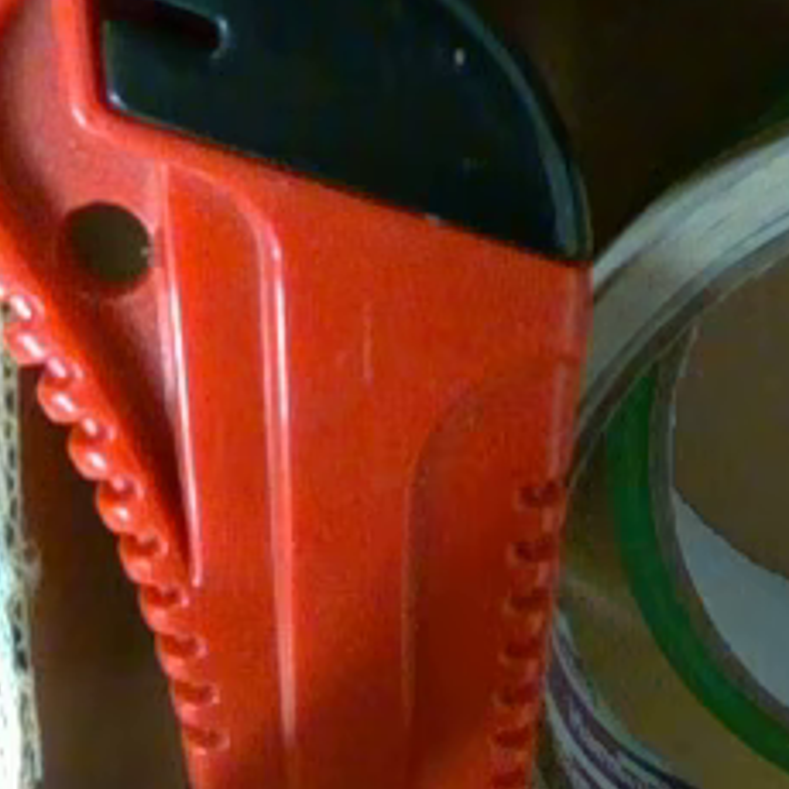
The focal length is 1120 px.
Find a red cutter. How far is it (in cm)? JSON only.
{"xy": [180, 56], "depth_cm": 6.4}
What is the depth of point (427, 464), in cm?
7.0
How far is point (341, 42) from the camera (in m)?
0.064
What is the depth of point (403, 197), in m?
0.065
